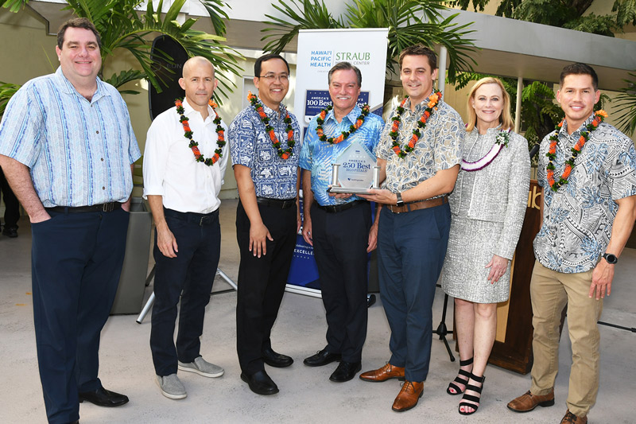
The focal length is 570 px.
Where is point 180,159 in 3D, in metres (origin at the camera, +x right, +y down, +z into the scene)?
(-0.72, -0.27, 2.93)

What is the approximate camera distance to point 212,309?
4633mm

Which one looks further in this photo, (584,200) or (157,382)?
(157,382)

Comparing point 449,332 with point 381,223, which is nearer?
point 381,223

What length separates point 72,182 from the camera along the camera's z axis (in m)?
2.51

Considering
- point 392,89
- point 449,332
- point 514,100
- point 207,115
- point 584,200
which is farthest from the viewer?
point 514,100

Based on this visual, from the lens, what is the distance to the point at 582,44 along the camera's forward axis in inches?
367

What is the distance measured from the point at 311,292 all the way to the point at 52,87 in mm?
3082

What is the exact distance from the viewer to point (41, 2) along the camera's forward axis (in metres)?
5.01

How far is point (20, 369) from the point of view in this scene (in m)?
3.35

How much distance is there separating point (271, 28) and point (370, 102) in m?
1.77

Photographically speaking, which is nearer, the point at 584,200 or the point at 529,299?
the point at 584,200

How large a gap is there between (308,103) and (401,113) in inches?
71.3

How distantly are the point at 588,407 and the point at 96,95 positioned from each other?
2.80 meters

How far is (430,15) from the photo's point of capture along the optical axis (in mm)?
5621

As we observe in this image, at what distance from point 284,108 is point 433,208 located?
1.05 metres

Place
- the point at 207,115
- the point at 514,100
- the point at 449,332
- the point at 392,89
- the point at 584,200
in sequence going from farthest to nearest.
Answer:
the point at 514,100 > the point at 392,89 > the point at 449,332 > the point at 207,115 > the point at 584,200

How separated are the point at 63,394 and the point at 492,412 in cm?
215

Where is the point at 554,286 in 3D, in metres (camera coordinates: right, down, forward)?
(1.18, 0.37, 2.81)

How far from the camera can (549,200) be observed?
284cm

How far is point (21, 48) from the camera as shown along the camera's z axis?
28.1 ft

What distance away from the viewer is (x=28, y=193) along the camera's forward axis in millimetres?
2398

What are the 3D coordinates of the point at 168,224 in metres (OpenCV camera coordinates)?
(-0.78, 0.07, 2.94)
